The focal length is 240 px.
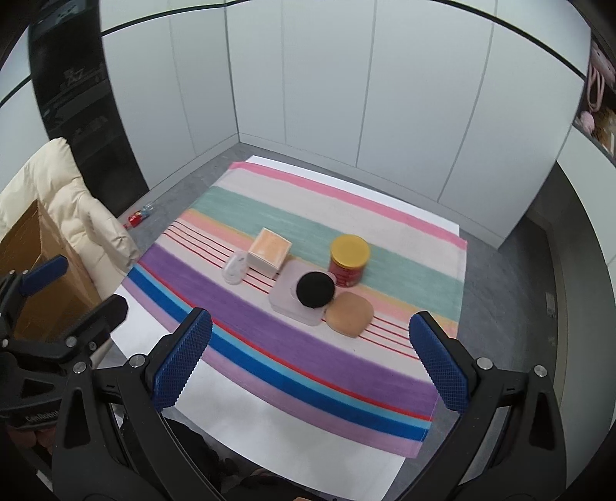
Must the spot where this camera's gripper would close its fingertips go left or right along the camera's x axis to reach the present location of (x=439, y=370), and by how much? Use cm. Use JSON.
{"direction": "right", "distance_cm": 5.0}

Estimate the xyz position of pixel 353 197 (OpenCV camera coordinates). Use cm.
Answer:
(9.3, -9.6, 48.8)

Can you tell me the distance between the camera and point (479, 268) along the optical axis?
3.007ft

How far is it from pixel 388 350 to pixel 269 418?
0.184 metres

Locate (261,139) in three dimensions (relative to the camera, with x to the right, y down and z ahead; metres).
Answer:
(-0.310, -0.678, 1.430)

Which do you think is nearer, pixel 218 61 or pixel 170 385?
pixel 170 385

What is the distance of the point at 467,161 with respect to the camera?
32.32 inches

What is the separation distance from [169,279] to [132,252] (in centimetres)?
12.6

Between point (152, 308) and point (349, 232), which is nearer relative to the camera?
point (152, 308)

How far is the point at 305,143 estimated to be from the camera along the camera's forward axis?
1.276m

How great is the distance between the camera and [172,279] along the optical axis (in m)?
0.353

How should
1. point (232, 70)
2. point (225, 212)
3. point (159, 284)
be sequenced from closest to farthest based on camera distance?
point (159, 284) → point (225, 212) → point (232, 70)

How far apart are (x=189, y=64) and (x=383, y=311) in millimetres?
1421

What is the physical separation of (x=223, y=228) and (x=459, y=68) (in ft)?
3.208

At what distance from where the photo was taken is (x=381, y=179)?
116.4 cm

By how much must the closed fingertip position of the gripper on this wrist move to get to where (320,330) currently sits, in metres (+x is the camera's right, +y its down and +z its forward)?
(0.015, 0.085, 0.183)

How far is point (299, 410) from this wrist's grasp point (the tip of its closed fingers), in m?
0.206

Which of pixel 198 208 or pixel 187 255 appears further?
pixel 198 208

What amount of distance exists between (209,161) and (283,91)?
0.660 meters

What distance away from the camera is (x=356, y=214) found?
45.7 centimetres

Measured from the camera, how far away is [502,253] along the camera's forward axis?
38.10 inches

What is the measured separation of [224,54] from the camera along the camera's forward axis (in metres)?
1.020

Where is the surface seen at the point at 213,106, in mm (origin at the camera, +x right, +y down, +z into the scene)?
(-590, -837, 1202)

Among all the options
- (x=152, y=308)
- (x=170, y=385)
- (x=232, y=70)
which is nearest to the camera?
(x=170, y=385)

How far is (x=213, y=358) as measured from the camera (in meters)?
0.279

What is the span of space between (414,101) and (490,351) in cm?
107.0

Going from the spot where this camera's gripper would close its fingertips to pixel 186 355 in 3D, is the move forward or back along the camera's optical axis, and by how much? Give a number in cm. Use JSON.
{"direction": "back", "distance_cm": 5.1}
